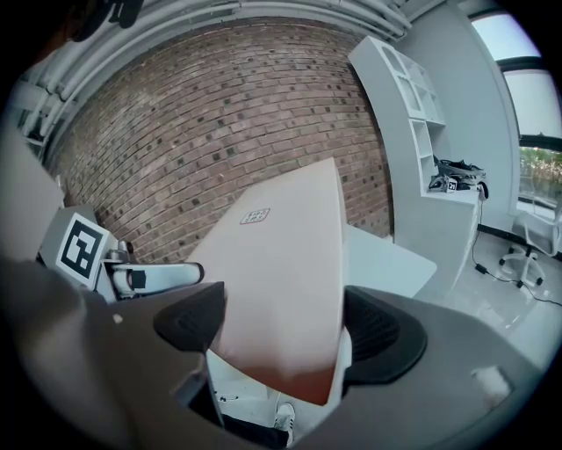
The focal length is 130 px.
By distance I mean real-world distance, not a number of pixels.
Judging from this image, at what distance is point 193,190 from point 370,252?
0.869 metres

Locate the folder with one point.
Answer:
(281, 254)

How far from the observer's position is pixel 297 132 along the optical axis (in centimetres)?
66.4

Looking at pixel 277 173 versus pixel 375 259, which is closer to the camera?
pixel 375 259

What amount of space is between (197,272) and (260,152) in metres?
0.675

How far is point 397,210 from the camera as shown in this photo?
841mm

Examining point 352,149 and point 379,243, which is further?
point 352,149

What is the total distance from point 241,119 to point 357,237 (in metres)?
0.837

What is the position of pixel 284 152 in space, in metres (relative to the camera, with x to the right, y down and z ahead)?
(0.010, -0.384, 0.677)

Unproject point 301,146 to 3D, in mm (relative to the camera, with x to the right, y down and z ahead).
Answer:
(105, -432, 688)

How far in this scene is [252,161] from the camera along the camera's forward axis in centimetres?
65.2

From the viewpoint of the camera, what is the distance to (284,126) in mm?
641

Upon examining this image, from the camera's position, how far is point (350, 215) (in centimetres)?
86.0

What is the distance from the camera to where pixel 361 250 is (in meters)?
0.472

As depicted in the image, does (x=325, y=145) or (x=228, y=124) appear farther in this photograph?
(x=325, y=145)

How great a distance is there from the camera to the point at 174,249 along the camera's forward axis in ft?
2.145

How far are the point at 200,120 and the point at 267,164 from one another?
447 millimetres

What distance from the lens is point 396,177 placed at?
2.444 ft
